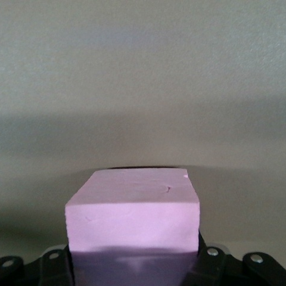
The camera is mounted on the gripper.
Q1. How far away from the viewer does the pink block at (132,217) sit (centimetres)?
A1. 10.8

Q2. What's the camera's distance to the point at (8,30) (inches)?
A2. 6.3

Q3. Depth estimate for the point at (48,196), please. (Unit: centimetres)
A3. 18.5

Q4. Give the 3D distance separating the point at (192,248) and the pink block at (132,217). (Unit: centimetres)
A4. 3.3

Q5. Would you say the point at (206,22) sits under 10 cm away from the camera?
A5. No

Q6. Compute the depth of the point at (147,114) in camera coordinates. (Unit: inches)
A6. 6.6

